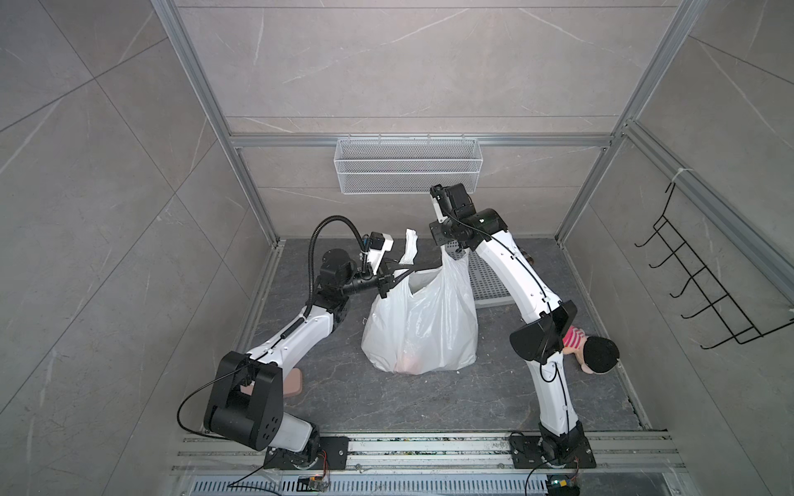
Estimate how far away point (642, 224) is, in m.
0.880
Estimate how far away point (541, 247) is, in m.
1.219
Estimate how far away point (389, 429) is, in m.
0.797
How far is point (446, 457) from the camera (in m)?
0.753
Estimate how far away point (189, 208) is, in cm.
77.7
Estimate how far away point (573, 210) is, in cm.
115.0
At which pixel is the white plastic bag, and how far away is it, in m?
(424, 321), 0.820 m
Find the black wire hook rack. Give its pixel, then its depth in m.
(742, 331), 0.595 m
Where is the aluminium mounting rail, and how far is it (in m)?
(197, 454), 0.764 m
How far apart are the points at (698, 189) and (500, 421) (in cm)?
72.1
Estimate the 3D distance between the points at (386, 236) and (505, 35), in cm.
58.2
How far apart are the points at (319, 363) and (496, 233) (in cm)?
64.3
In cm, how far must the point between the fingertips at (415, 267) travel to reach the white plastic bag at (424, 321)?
17.1
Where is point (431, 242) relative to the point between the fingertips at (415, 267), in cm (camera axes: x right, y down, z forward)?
4.4, -6.5, 5.0
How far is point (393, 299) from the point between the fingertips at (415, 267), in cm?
9.9
